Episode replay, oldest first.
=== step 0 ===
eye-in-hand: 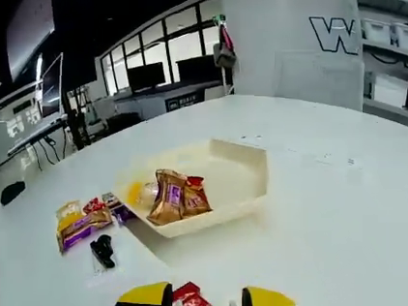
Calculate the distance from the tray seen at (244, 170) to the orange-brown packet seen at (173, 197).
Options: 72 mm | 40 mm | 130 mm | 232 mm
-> 130 mm
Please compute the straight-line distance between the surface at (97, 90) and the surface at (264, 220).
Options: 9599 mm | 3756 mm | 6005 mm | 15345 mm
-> 6005 mm
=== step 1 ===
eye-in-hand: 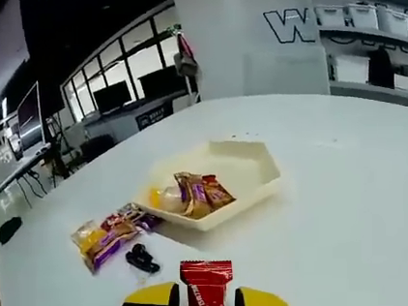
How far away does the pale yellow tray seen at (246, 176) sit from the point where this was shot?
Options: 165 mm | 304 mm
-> 304 mm
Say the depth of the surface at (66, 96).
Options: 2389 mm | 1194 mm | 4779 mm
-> 4779 mm
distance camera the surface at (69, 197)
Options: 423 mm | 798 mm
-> 423 mm
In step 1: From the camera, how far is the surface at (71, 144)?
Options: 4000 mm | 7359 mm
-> 4000 mm
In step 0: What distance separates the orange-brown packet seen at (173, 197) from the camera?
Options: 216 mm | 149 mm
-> 216 mm
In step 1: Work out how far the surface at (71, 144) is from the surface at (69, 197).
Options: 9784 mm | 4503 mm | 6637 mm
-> 4503 mm
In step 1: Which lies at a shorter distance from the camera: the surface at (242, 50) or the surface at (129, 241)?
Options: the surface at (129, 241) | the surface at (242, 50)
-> the surface at (129, 241)
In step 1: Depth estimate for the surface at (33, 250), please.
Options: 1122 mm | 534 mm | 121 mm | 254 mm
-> 254 mm
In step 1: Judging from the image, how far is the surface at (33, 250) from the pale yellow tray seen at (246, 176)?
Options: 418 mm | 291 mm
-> 418 mm
